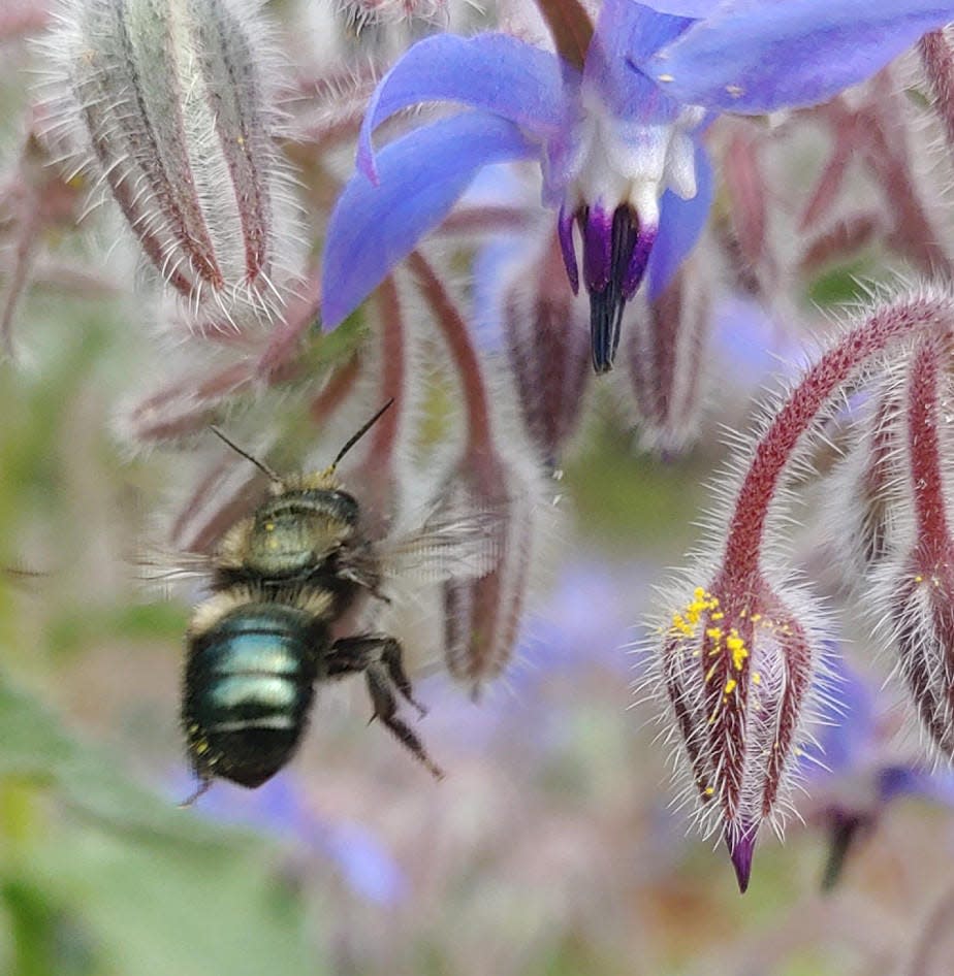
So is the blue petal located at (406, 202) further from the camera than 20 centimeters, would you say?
no

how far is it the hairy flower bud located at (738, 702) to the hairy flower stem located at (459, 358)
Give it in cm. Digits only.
2.0

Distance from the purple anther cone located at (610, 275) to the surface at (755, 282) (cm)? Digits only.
1.4

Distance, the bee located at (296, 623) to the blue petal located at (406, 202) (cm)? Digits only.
1.9

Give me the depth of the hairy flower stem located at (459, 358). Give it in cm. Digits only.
9.5

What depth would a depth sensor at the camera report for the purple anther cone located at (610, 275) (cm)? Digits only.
8.5

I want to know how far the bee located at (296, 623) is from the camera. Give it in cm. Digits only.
9.4

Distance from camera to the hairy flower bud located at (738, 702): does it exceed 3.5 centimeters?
yes

